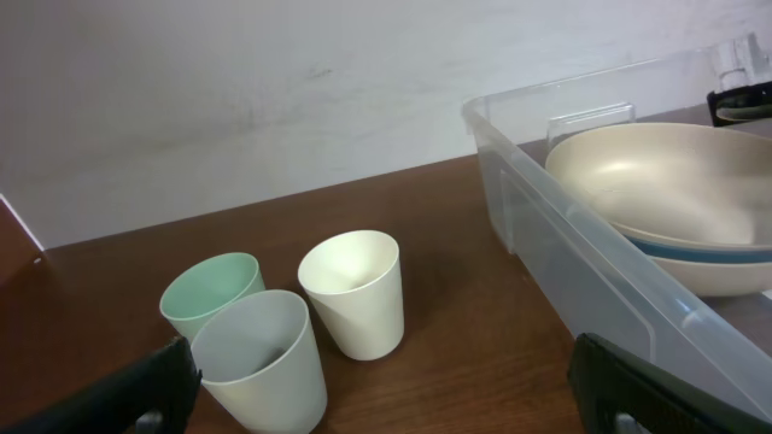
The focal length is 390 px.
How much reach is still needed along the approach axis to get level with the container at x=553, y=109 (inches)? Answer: 12.8
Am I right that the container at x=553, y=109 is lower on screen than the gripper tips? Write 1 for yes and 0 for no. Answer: 0
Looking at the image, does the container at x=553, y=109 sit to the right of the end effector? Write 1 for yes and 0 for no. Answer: 1
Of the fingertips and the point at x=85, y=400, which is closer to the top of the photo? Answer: the fingertips
